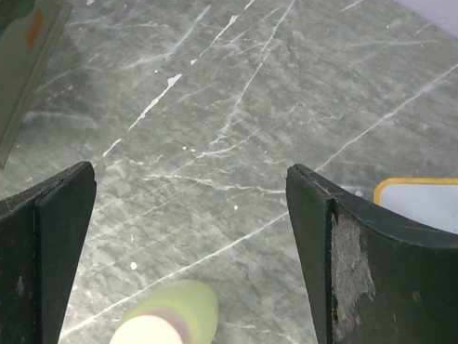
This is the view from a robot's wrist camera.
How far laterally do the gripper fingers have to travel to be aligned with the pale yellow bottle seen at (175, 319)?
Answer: 1.6 centimetres to the left
